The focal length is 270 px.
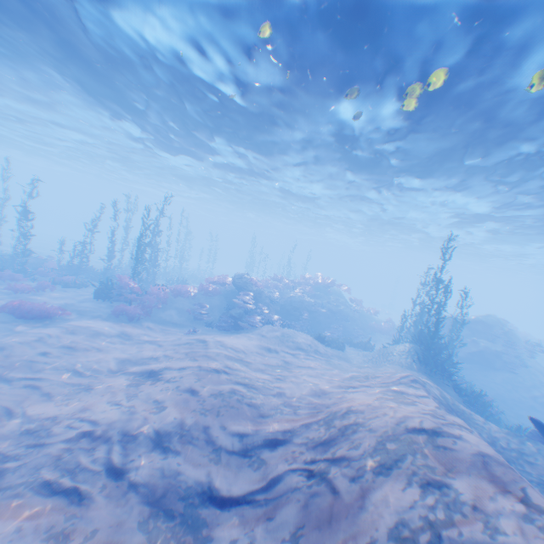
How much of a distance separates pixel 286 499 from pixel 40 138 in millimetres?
42287

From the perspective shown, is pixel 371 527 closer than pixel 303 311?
Yes

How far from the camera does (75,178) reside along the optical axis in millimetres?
62375

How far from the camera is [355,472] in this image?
181 inches

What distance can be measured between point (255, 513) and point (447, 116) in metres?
14.4

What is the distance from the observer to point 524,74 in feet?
27.4

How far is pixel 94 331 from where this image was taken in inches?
508

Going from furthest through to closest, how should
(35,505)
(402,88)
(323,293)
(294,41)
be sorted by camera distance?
1. (323,293)
2. (402,88)
3. (294,41)
4. (35,505)

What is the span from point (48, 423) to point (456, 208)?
90.4 feet

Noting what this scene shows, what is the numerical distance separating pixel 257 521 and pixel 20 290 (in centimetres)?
1921

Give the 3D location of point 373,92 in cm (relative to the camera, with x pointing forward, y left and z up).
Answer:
(1071, -400, 708)

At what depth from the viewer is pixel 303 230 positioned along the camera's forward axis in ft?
207

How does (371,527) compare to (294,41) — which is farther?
(294,41)

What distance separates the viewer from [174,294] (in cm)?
1894

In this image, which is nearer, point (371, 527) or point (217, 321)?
point (371, 527)

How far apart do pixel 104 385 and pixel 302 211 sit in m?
34.4

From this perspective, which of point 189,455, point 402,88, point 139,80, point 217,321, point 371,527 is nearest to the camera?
point 371,527

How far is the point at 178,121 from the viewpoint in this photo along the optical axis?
17828mm

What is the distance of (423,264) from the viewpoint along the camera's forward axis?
79.6 meters

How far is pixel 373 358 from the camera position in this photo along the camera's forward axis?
1608cm

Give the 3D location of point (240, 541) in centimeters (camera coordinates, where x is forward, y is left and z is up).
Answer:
(435, 51, -432)

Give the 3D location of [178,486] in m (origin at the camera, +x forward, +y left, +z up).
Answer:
(5.21, 1.78, -4.11)

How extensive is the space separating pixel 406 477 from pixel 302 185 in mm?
24796
